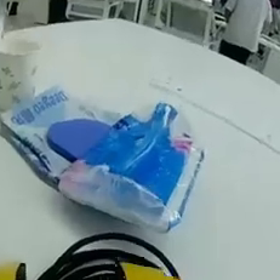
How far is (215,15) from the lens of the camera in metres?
2.311

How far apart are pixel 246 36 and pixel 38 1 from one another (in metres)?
3.640

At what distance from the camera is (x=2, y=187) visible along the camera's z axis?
20.7 cm

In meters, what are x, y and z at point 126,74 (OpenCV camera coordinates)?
(-0.023, -0.130, 0.501)

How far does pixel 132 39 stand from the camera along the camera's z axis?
2.575ft

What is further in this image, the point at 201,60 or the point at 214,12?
the point at 214,12

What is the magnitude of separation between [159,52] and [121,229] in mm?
604

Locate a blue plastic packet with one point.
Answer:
(109, 154)

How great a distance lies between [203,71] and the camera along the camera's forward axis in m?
0.673

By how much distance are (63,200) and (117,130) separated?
10.1 cm

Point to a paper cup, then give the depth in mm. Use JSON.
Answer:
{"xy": [12, 69], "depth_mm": 271}

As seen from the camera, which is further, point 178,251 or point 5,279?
point 178,251

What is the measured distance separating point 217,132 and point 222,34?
248.9cm

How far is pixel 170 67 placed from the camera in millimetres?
620

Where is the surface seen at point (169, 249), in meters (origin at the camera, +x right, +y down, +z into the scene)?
(0.029, 0.092, 0.206)

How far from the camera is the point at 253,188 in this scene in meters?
0.310

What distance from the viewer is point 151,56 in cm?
65.9

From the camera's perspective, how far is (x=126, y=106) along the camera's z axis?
0.392 meters

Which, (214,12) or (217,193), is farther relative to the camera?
(214,12)
